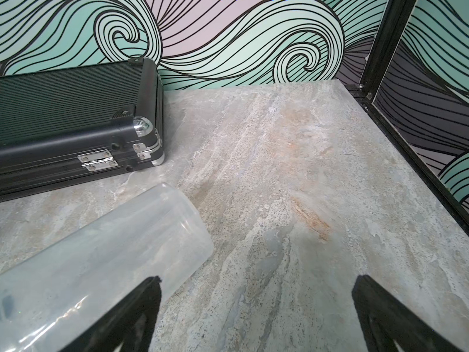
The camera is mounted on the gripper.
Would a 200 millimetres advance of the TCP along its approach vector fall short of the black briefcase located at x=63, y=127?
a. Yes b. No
b
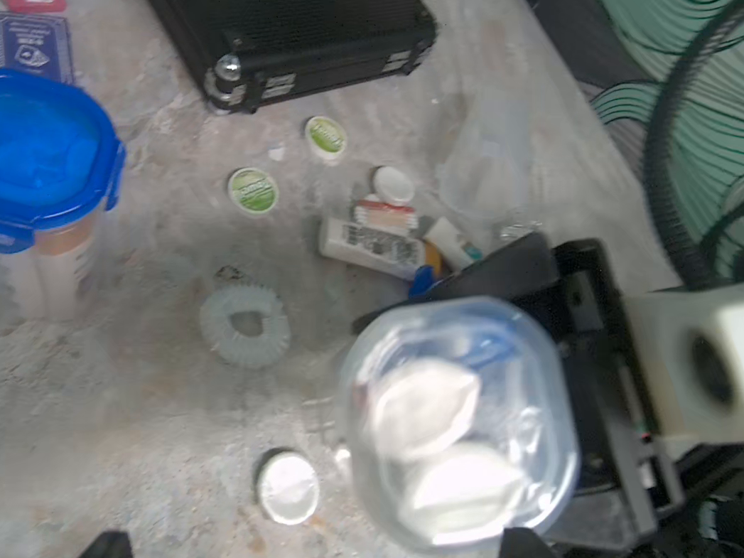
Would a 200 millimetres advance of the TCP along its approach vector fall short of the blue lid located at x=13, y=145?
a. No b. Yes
a
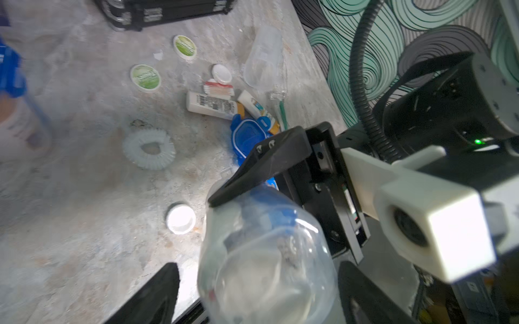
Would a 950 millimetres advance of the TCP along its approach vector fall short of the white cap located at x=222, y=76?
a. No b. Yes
a
